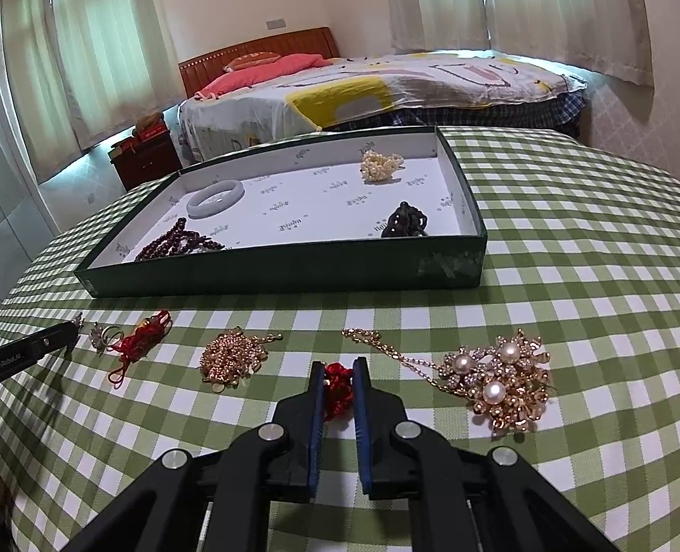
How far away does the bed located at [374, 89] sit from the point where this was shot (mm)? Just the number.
557
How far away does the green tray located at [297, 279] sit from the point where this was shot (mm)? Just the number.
180
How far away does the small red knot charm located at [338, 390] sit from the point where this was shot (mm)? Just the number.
120
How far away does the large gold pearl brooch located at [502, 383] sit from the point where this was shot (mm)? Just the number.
108
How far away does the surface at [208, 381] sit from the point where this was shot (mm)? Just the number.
147
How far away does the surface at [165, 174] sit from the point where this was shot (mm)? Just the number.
1896
